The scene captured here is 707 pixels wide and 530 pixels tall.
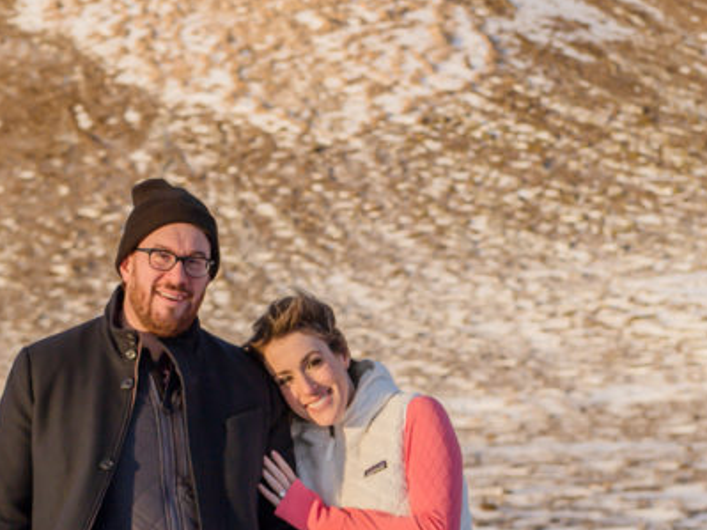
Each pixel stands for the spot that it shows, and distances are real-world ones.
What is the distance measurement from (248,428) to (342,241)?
44.7 feet

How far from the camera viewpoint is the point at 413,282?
1670cm

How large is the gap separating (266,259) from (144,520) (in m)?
13.2

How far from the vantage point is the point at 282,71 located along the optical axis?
2151cm

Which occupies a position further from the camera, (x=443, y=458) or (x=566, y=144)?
(x=566, y=144)

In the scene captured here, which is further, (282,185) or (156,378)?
(282,185)

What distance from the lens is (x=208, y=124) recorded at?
20116mm

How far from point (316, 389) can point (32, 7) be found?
65.4 feet

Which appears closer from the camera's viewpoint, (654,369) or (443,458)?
(443,458)

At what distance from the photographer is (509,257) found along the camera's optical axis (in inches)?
686

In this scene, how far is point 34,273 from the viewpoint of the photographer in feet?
54.6

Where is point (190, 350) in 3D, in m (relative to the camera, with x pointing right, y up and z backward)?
(-0.47, -0.24, -4.11)

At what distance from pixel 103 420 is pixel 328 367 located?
0.65 metres

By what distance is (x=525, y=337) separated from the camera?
15293 mm

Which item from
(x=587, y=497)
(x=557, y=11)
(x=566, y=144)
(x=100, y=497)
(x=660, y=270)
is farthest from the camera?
(x=557, y=11)

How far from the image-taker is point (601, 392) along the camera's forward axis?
541 inches

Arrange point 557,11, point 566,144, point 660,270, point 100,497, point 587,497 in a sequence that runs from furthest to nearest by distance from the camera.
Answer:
point 557,11, point 566,144, point 660,270, point 587,497, point 100,497

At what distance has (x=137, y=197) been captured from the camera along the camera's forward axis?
4256 mm

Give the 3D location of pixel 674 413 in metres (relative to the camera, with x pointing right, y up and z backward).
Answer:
(2.81, -1.30, -13.05)

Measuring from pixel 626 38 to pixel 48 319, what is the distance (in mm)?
12089

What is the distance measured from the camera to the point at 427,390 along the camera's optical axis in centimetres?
1376

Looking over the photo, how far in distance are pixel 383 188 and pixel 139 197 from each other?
14759mm

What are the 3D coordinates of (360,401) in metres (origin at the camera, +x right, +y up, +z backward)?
(0.02, -0.39, -4.14)
